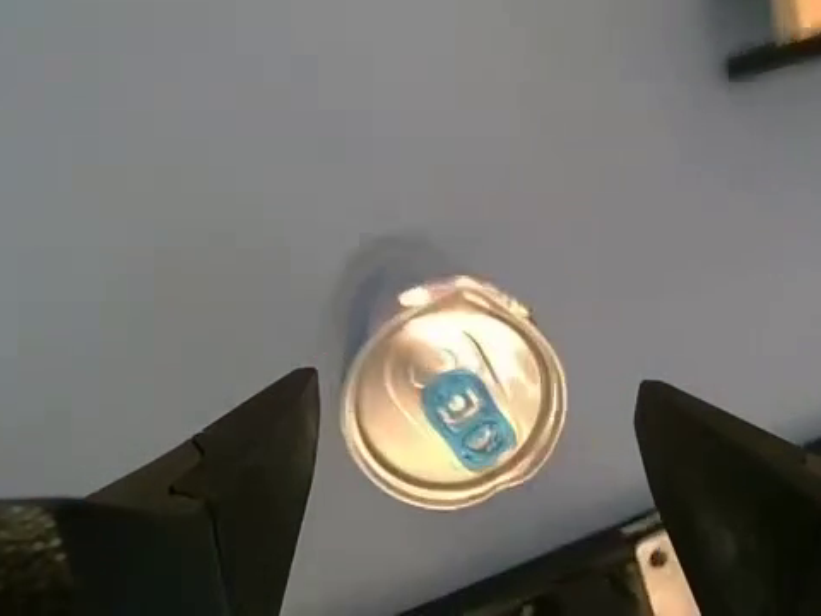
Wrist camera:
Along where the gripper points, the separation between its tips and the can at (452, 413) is 1.0 centimeters.
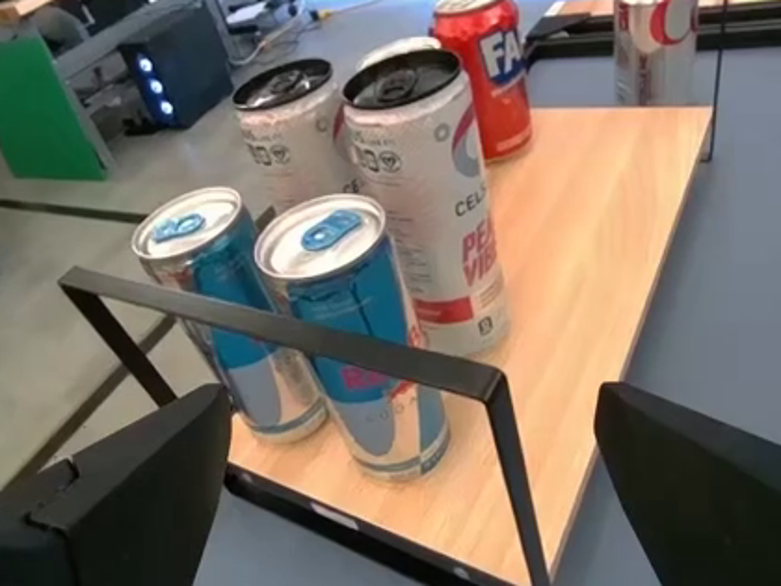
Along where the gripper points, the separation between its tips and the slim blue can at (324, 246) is 12.0 centimeters.
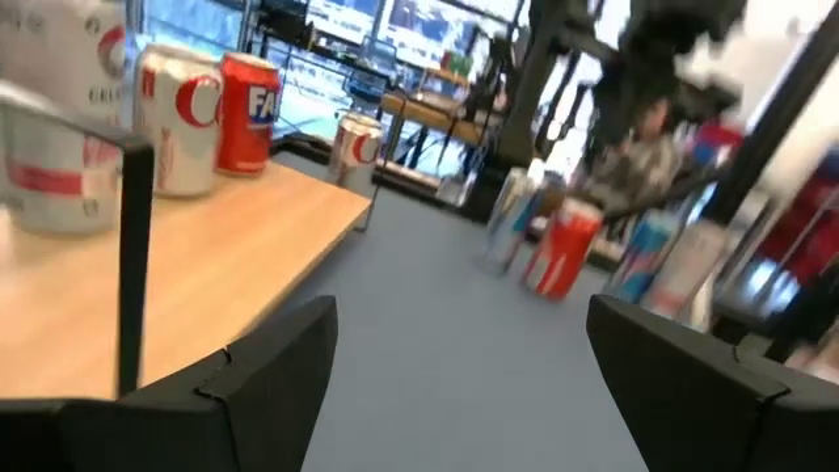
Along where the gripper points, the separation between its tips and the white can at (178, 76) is 25.9 centimeters.
